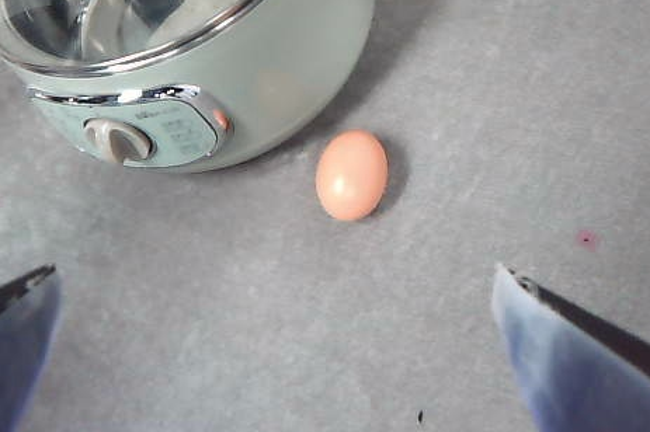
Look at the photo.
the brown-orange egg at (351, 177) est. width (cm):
4
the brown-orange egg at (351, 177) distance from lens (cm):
37
